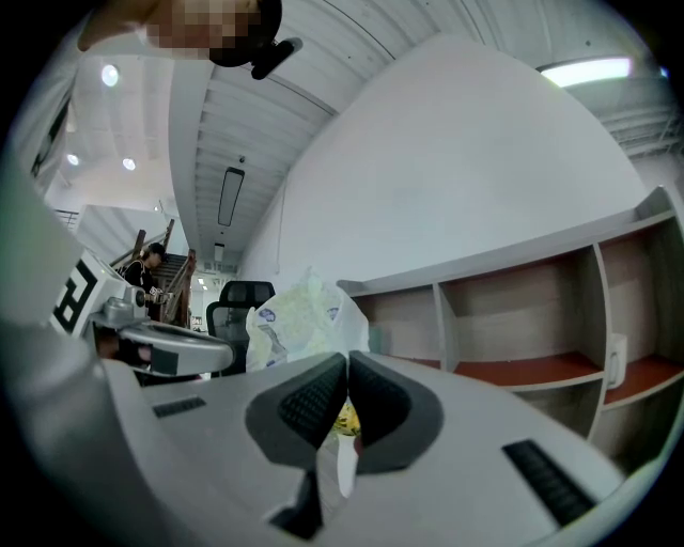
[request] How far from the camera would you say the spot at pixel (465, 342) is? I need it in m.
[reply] 0.32 m
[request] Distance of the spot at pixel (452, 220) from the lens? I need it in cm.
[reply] 36 cm
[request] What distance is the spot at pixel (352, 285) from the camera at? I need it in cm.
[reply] 55 cm
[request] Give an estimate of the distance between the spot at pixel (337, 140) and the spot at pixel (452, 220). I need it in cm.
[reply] 95 cm
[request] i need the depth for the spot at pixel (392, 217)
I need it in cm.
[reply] 51 cm
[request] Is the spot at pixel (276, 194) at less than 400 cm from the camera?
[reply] Yes
